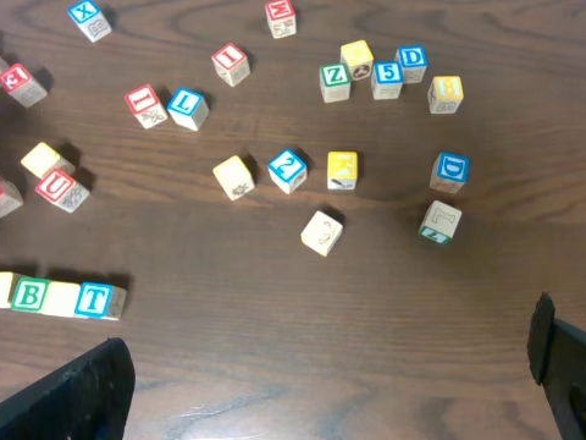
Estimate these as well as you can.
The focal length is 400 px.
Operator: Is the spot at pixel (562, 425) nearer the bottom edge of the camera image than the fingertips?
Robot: yes
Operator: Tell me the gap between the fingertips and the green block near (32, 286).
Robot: 38.8 centimetres
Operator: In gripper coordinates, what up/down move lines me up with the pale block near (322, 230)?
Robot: 10.1 centimetres down
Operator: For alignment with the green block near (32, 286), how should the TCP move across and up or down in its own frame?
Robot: 27.5 centimetres left, 14.0 centimetres down
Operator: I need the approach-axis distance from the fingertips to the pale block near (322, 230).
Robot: 27.7 centimetres
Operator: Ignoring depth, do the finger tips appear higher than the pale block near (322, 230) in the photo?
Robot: no
